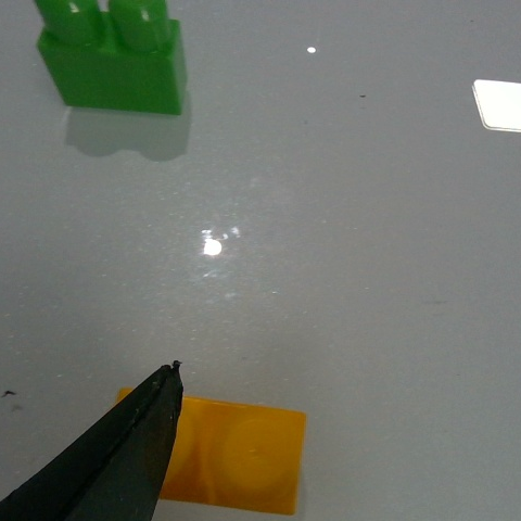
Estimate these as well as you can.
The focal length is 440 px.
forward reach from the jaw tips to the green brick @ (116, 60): 156 millimeters.
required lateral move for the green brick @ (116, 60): Left.
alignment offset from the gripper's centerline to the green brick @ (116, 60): Left by 101 millimeters / up by 52 millimeters.
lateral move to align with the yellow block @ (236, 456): Left by 28 millimeters.
